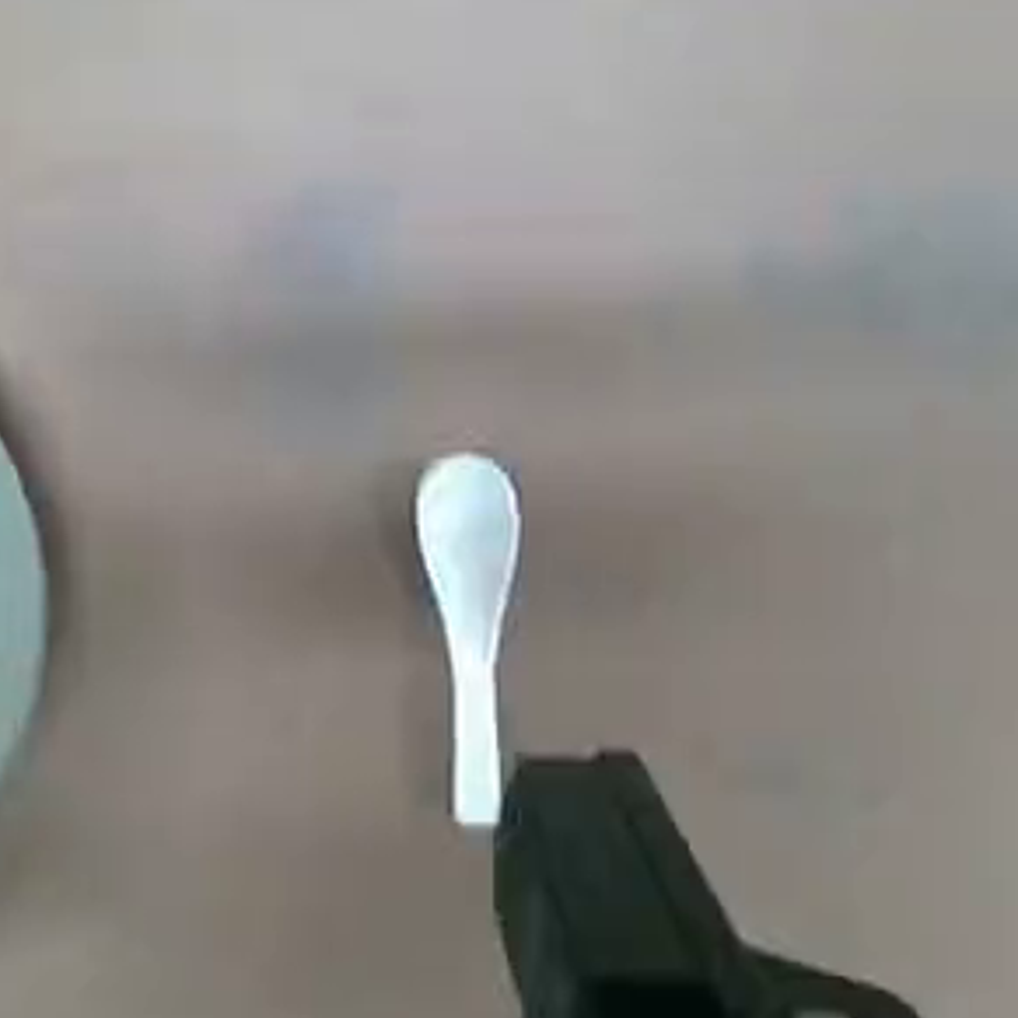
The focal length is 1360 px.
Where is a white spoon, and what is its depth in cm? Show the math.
Location: (463, 502)
Endpoints: (468, 456), (468, 823)
Apparent size = 823 - 456 = 367 px
True size ≈ 14.0 cm
Depth = focal length · true size / apparent size = 1360 · 14.0 / 367 = 51.9 cm
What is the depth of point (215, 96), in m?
0.481
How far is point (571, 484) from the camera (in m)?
0.490
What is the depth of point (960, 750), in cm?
49.3
